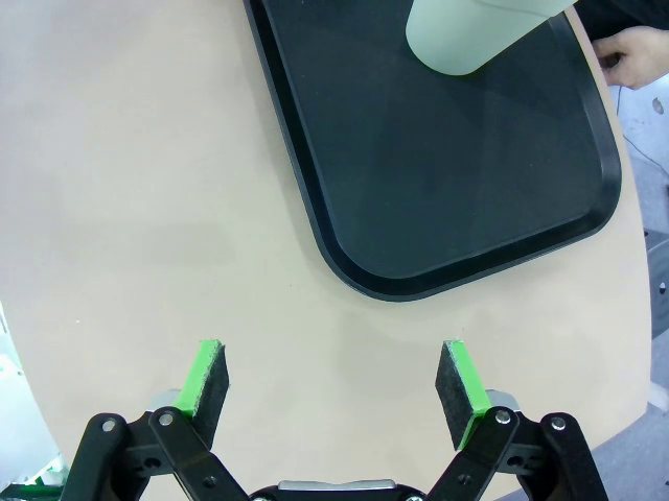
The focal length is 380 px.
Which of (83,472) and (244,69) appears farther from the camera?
(244,69)

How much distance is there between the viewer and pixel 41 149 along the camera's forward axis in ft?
0.820

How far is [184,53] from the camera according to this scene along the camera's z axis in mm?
248

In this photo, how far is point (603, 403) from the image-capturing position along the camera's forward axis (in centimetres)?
28.6

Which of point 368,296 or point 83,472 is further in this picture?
point 368,296

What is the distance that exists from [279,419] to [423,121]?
0.249m

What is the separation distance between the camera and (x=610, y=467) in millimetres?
1193

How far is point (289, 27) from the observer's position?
24.6 cm

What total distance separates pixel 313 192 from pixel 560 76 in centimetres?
23.5

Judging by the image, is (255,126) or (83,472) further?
(255,126)

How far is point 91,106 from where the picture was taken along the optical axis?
24.9 cm

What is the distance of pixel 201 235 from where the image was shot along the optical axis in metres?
0.261

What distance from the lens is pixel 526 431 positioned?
0.295ft

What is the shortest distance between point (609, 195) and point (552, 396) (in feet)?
0.598

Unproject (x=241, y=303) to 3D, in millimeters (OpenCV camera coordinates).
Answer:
(-67, 32, 266)

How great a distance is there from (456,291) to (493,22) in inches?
7.33

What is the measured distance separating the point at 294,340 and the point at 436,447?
151 millimetres

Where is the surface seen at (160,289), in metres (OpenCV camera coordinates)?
(-0.132, 0.023, 0.263)

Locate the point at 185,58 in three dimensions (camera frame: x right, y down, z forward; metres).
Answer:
(-0.116, -0.156, 0.248)

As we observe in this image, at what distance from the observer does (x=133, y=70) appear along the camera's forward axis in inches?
9.73

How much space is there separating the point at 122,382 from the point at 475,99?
1.186 feet
